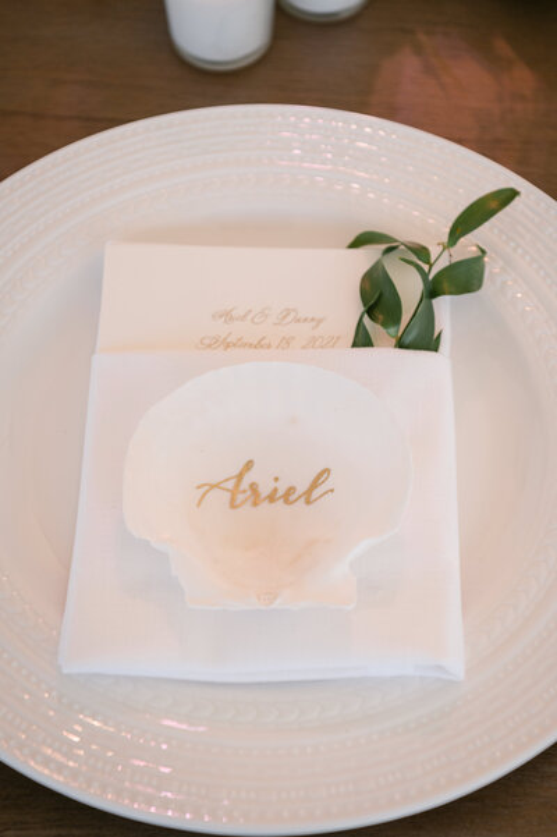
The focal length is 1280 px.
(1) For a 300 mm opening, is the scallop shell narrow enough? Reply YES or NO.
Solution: YES
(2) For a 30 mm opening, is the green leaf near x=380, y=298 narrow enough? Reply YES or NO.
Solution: YES
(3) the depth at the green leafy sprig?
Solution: 562 mm
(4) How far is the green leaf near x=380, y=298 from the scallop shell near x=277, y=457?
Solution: 93 mm
